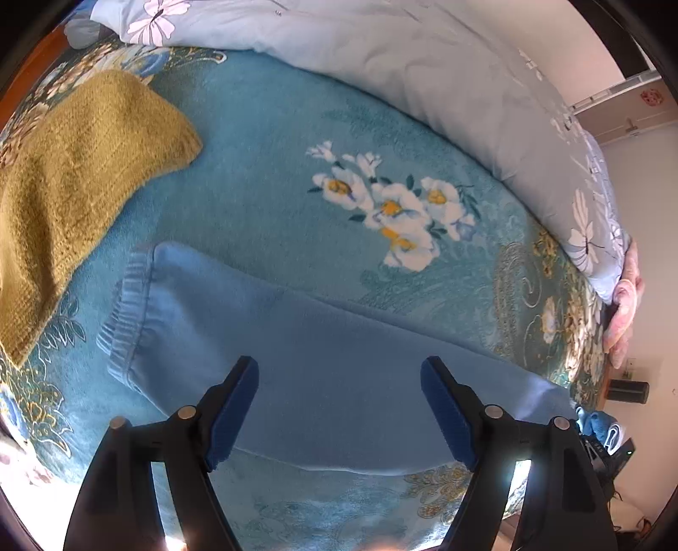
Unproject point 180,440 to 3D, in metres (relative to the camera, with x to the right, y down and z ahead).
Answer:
(-0.048, 0.045, 0.057)

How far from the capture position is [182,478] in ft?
0.143

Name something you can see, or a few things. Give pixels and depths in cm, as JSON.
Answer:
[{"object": "bed blanket", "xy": [271, 169], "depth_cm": 24.0}]

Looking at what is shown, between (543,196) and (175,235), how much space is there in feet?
1.789

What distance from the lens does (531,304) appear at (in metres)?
0.357

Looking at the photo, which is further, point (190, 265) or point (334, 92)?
point (334, 92)

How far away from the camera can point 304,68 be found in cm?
25.5

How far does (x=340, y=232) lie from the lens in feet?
0.850

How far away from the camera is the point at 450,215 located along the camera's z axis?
309 mm

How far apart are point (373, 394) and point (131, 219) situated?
0.961ft

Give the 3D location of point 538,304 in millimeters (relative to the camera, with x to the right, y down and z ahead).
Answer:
(351, 29, 367)

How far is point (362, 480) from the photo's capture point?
23.8cm

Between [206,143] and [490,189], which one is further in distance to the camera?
[490,189]

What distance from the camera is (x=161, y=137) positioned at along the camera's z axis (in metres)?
0.160

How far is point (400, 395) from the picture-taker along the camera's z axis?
23.9cm

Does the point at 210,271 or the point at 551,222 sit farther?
the point at 551,222

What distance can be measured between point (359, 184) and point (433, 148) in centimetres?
14.4

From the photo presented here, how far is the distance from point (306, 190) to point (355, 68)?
196 mm
